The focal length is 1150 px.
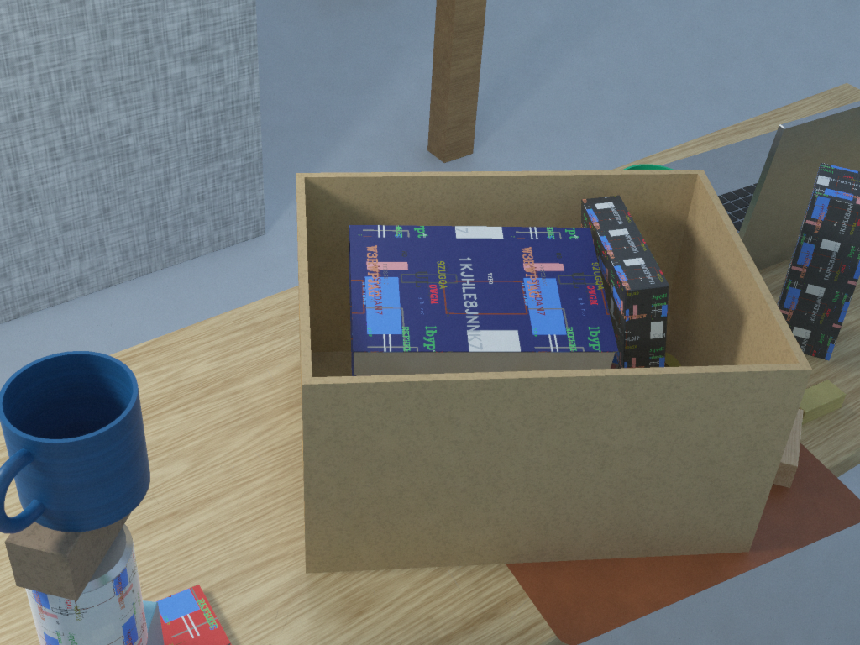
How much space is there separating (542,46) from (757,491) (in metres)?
2.680

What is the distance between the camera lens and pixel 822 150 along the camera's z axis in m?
1.287

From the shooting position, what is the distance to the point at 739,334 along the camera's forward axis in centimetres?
103.7

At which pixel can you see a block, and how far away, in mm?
(820, 401), 1183 mm

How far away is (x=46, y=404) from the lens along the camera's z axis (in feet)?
2.475

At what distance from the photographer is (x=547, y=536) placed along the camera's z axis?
1003 millimetres

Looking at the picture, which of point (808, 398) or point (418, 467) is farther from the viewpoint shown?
point (808, 398)

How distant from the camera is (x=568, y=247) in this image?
3.444ft

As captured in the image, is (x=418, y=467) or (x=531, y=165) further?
(x=531, y=165)

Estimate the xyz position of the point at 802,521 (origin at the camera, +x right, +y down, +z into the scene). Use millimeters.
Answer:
(348, 187, 1079)

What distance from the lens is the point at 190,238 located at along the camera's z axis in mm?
2510

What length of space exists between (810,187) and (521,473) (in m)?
0.592

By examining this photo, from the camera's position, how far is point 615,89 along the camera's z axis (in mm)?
3295

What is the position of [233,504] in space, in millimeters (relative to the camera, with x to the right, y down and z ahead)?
(-181, 167, 1058)

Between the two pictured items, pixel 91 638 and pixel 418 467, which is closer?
pixel 91 638

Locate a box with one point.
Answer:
(824, 262)

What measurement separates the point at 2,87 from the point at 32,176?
0.638 ft

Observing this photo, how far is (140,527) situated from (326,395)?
0.272 metres

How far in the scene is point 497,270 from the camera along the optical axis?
3.356 feet
